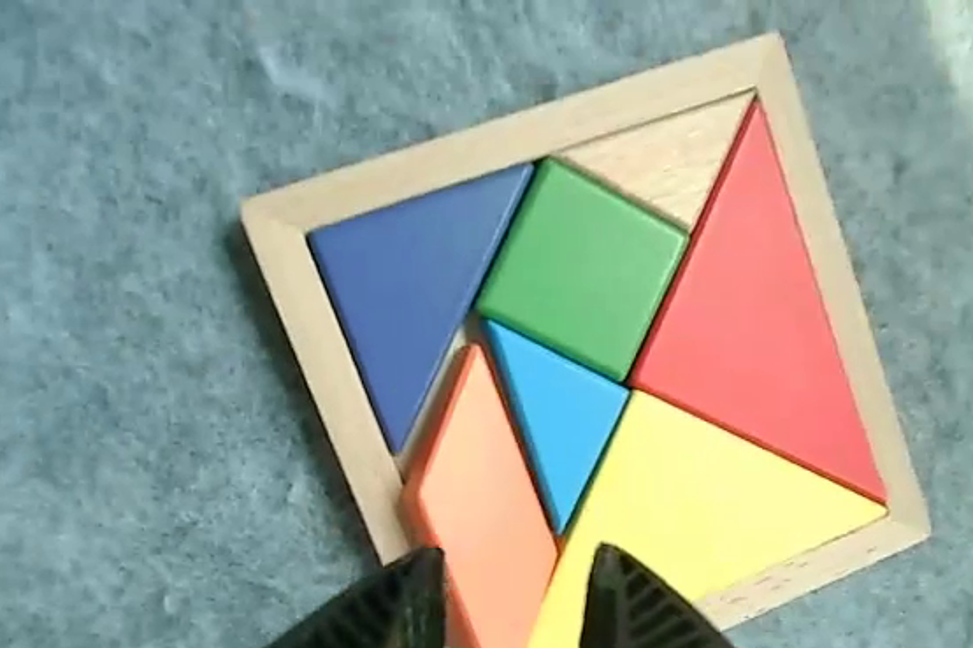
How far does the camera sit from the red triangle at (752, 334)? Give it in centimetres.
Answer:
Its depth is about 17.5 centimetres.
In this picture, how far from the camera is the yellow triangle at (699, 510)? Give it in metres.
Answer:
It's roughly 0.174 metres from the lens.
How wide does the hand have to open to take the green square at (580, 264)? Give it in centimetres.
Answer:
Maybe 3.5 centimetres.
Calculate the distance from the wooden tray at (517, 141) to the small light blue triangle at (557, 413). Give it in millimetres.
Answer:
I get 57 millimetres.
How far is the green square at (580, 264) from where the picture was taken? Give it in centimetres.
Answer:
The camera is 16.6 centimetres from the green square at (580, 264).
